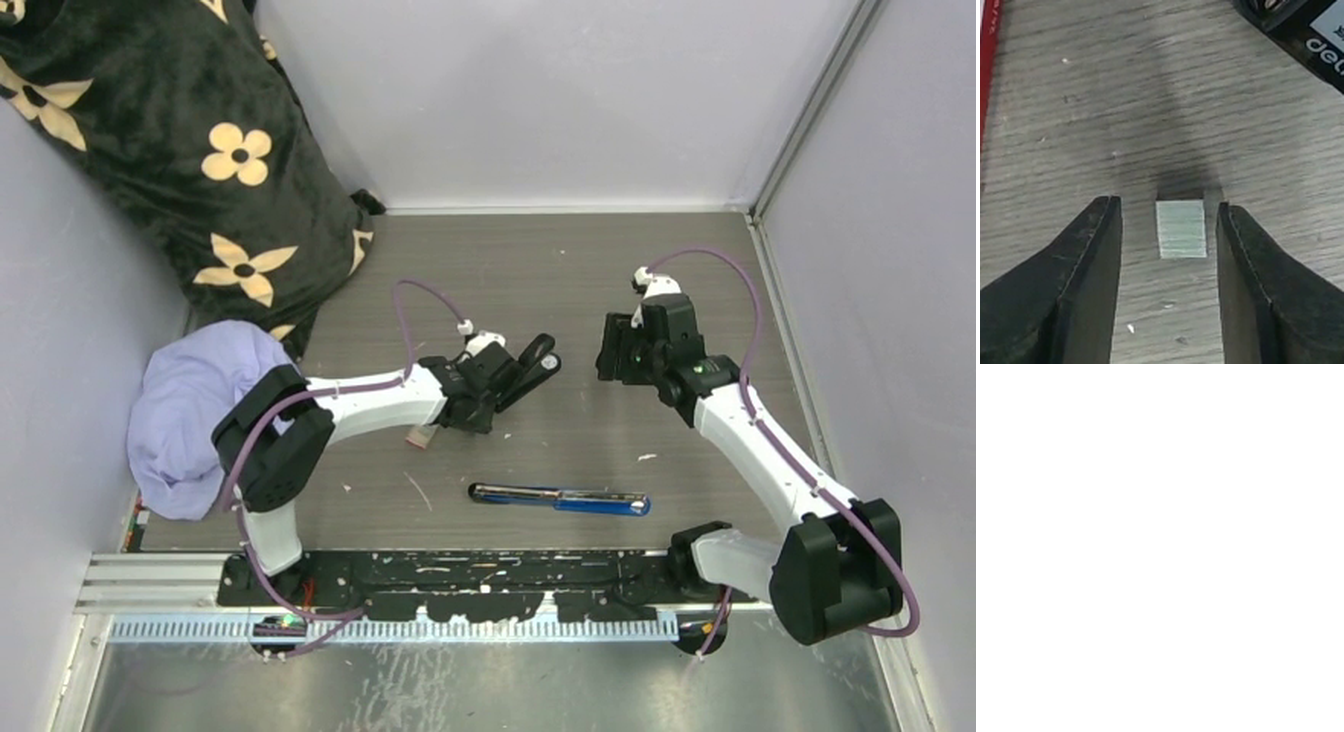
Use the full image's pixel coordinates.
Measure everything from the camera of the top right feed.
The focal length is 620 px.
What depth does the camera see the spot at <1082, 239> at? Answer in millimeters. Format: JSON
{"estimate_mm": 115}
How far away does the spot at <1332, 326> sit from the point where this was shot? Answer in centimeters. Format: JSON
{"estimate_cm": 7.6}
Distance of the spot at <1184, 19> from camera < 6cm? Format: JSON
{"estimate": false}
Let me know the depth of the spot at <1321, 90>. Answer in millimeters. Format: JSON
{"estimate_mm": 145}
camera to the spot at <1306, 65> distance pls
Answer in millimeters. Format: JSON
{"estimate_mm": 111}
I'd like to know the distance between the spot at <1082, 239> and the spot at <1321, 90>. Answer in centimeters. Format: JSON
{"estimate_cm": 6.9}
